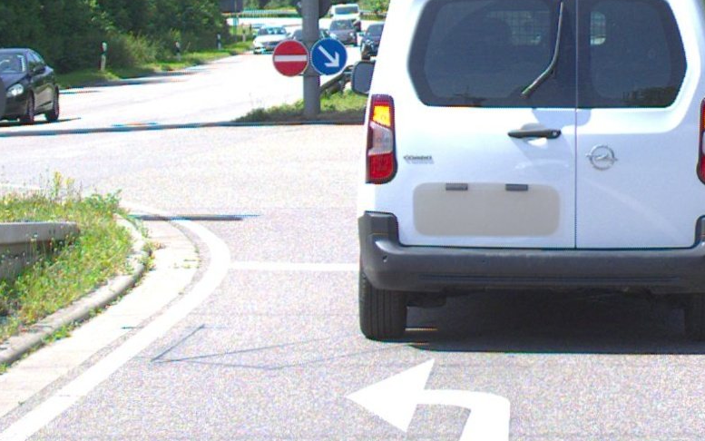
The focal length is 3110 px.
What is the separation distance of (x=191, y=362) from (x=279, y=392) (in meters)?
1.12

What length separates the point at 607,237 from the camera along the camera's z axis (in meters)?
14.3

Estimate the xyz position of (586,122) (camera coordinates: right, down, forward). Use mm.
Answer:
(1075, -446, 14239)

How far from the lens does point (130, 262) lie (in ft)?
59.7

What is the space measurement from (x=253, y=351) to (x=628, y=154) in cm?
196

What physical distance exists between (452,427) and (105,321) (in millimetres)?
4285

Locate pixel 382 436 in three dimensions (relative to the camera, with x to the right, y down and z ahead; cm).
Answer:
(11, 79, 1155)

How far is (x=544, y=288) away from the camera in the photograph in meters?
14.2

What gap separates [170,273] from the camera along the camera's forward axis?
1869 centimetres

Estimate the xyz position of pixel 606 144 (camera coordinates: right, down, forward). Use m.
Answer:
(1.17, -0.35, 14.24)

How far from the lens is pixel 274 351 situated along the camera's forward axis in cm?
1451

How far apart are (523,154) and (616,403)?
194cm

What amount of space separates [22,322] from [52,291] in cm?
123

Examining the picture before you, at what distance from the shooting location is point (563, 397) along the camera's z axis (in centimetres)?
1266

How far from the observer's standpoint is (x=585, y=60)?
47.0 ft

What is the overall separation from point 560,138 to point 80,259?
176 inches

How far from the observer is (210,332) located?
1529 cm

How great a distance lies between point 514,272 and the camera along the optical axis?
14.2 metres
